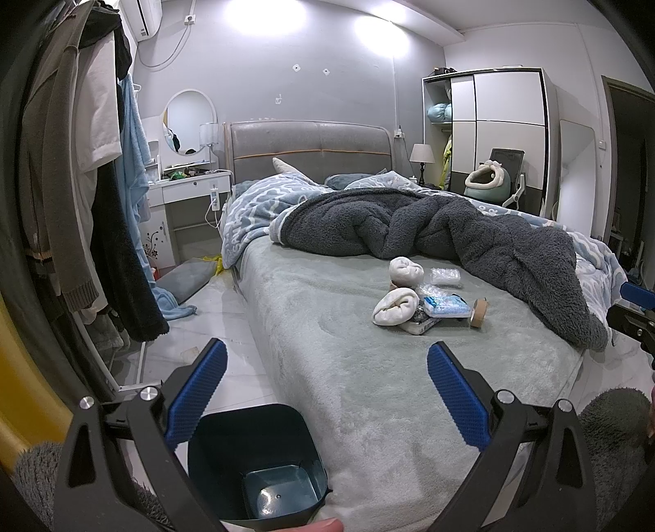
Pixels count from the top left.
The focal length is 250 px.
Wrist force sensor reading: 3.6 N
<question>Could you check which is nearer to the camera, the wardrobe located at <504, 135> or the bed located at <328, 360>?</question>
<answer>The bed.</answer>
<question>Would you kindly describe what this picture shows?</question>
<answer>A gripper with blue pads is held in front of an unmade bed in a bedroom, with clothes hanging on the left and a wardrobe, a lamp and a white dressing table with a mirror in the background.</answer>
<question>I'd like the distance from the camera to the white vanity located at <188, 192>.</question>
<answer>About 4.7 feet.</answer>
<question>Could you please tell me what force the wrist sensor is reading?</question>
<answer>The wrist force sensor is reading 3.6 N.</answer>
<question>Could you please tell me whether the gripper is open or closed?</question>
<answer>The gripper is open.</answer>
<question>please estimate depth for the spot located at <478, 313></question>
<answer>About 1.1 feet.</answer>
